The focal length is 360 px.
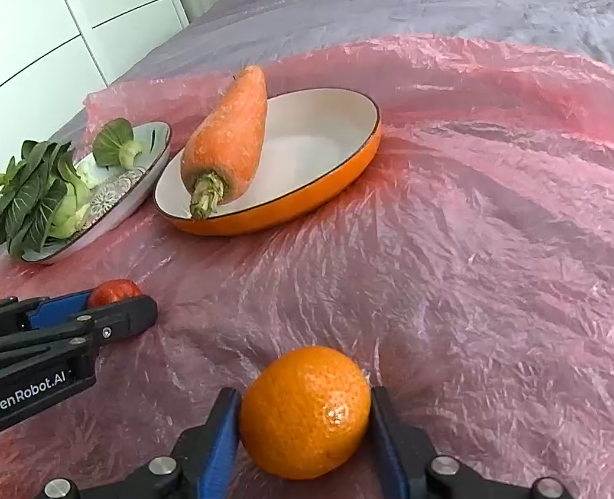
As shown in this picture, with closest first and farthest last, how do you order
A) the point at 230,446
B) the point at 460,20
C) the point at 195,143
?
1. the point at 230,446
2. the point at 195,143
3. the point at 460,20

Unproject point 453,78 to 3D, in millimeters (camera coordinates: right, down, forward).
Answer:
(109, -132, 238)

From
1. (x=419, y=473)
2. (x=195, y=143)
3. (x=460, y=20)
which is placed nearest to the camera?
(x=419, y=473)

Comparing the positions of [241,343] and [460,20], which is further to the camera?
[460,20]

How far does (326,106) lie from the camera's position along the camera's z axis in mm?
271

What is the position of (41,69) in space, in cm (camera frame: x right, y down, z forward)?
(-80.6, -59.8, 80.3)

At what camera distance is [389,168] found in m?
0.21

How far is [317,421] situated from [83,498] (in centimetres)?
6.7

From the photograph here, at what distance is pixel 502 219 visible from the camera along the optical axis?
153mm

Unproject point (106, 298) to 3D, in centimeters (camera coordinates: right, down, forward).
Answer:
(-10.2, 2.2, 16.5)

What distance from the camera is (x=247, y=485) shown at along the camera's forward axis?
0.11m

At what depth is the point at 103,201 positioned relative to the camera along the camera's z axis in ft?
1.06

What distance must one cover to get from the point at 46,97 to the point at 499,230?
1.23 m

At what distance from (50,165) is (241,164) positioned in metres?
0.17

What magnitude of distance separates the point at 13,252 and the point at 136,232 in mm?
132

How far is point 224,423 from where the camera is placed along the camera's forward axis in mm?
94

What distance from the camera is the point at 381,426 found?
0.296 ft

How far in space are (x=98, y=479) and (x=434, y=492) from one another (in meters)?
0.15

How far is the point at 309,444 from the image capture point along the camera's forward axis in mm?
93

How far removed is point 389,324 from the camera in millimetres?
133

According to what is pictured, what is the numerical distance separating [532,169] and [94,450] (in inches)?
10.67

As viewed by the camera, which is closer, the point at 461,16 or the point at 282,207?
the point at 282,207

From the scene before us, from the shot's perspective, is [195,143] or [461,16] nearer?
[195,143]
